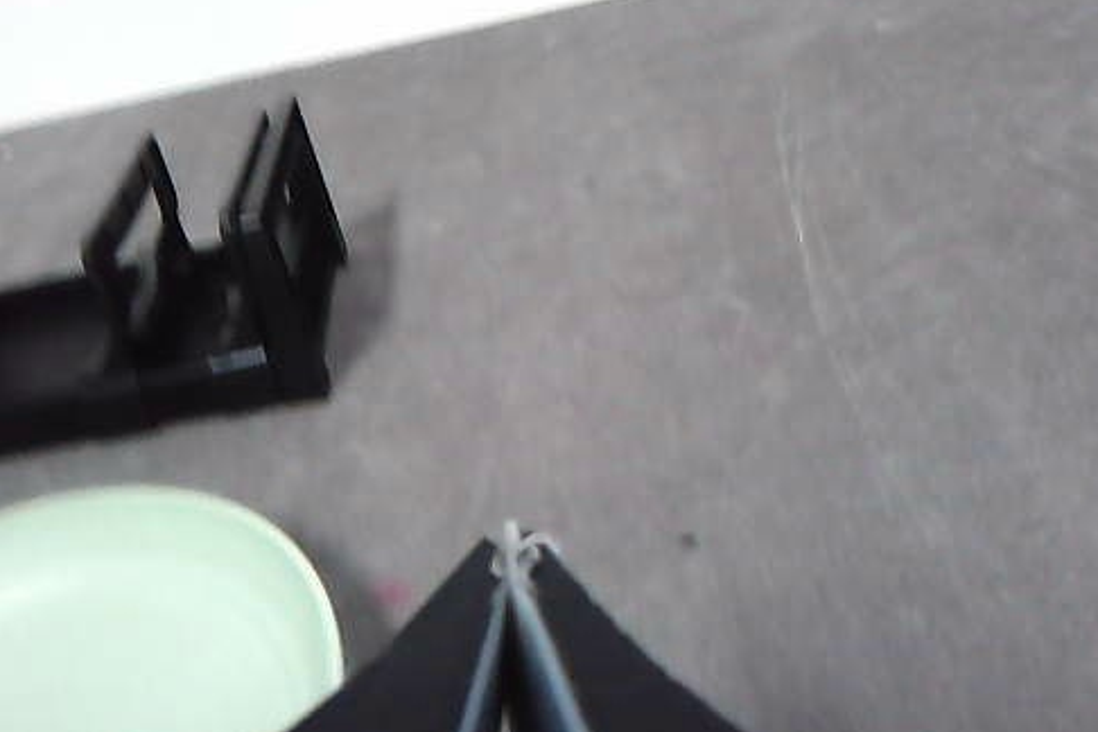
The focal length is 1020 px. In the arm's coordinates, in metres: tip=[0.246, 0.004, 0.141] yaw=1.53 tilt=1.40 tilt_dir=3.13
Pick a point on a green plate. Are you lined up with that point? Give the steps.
Green plate: pixel (39, 672)
Going straight down, the gripper lands: below the image
Gap right in the image ~ -0.168 m
Gap up in the image ~ 0.113 m
Image right, in the arm's axes = (cos(yaw), sin(yaw)) = (cos(1.53), sin(1.53)) = (0.041, 0.999)
Image up, in the arm's axes = (-sin(yaw), cos(yaw)) = (-0.999, 0.041)
Move = gap right * image right + gap up * image up = -0.168 * (0.041, 0.999) + 0.113 * (-0.999, 0.041) = (-0.120, -0.163) m
Goal = tip + move = (0.246, 0.004) + (-0.120, -0.163) = (0.126, -0.159) m
Distance to move = sqrt((-0.120)**2 + (-0.163)**2) = 0.202 m
Lined up (within 0.02 m)? 0.202 >= 0.02, so no
